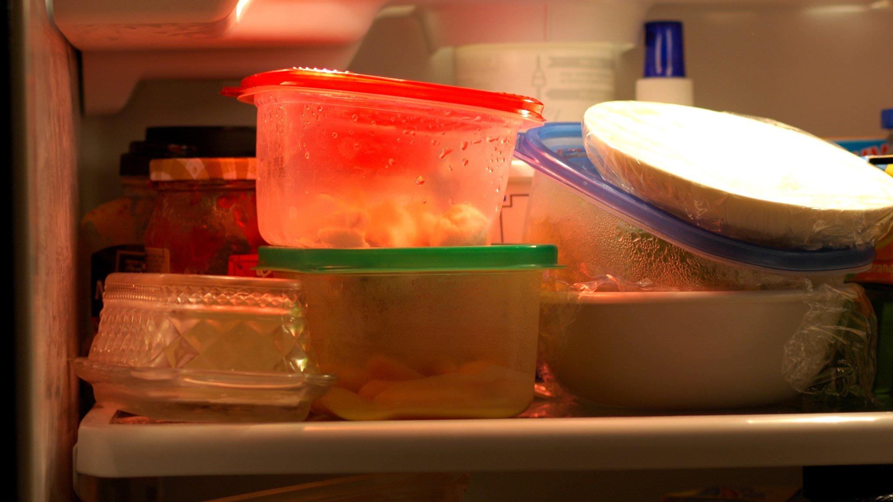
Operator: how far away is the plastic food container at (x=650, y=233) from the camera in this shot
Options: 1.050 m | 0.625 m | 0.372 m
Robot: 0.625 m
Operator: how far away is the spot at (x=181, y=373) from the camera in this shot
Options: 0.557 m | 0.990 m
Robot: 0.557 m
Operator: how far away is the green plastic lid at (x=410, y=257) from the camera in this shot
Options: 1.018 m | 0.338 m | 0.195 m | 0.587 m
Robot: 0.587 m
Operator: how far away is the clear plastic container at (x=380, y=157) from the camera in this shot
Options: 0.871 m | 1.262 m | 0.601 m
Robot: 0.601 m
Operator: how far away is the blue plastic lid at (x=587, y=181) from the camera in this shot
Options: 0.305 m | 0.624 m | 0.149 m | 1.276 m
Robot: 0.624 m
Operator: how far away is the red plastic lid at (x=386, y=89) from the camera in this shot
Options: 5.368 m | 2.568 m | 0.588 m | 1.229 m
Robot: 0.588 m
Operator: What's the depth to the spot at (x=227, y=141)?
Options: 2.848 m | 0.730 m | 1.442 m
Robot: 0.730 m
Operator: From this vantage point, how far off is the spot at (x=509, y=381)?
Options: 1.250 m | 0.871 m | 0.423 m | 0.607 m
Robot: 0.607 m
